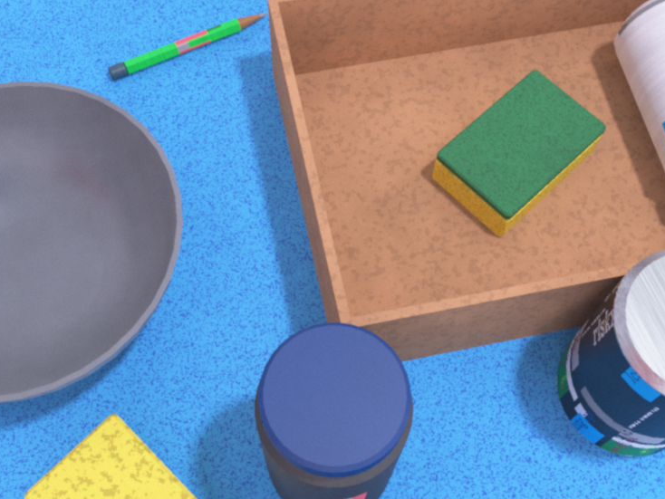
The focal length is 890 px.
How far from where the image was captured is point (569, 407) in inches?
18.39

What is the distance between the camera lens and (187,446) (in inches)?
18.51

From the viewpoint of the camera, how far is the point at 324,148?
542mm

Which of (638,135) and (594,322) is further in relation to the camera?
(638,135)

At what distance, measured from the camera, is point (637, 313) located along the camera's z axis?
38.7cm

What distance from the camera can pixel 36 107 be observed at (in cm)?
49.7

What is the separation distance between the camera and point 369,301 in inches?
19.76

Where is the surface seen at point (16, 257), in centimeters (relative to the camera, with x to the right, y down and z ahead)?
(-18.0, 0.5, 50.8)

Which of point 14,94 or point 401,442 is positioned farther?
point 14,94

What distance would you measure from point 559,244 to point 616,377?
0.436 feet

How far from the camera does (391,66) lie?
567mm

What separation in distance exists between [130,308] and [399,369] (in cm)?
18.7

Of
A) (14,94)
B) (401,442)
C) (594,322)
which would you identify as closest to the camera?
(401,442)

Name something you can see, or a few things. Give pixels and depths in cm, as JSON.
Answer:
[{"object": "sponge", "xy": [517, 151], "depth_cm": 51.0}, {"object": "bowl", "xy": [59, 236], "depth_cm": 51.4}, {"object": "jar", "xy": [332, 417], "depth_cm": 34.5}, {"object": "pencil", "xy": [181, 46], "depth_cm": 56.4}]

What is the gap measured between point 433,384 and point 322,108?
0.606ft

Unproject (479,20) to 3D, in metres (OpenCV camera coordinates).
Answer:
(0.091, -0.142, 0.551)

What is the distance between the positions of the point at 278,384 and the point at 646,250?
0.880ft

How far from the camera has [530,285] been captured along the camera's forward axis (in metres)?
0.43
